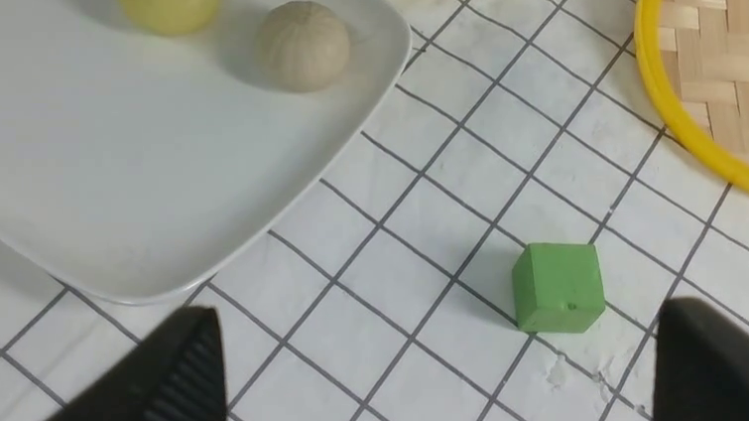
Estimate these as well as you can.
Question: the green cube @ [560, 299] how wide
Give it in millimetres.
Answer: That'd be about 43 millimetres.

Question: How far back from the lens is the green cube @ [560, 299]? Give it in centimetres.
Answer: Around 41.7 centimetres.

